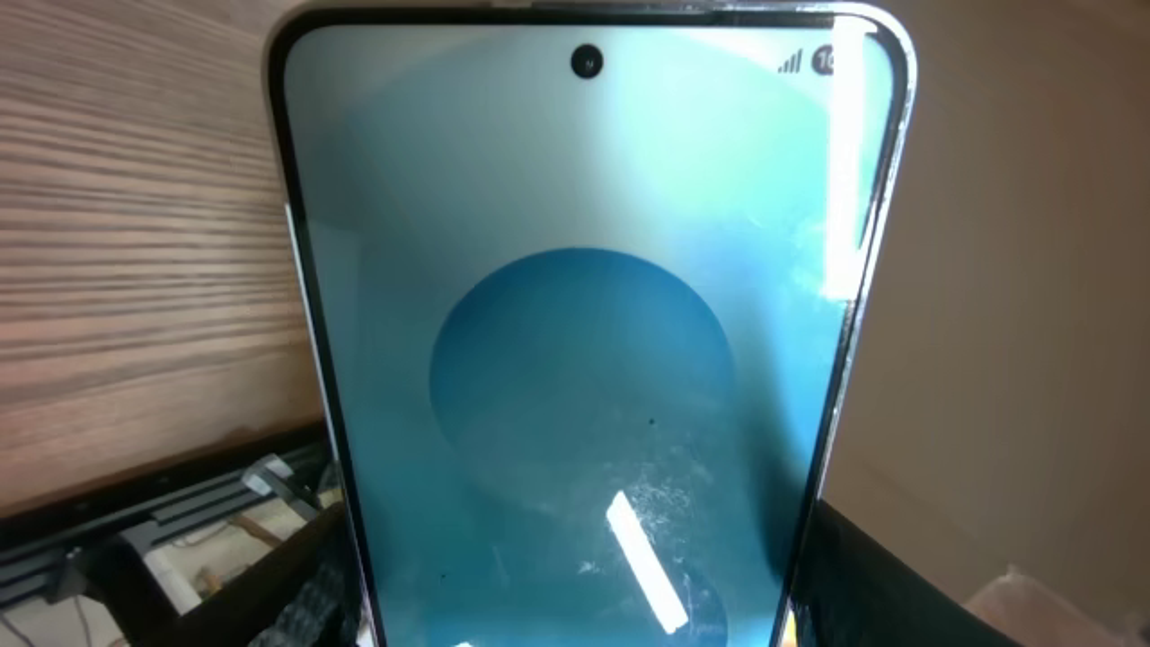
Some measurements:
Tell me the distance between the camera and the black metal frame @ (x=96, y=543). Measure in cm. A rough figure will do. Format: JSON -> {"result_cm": 34}
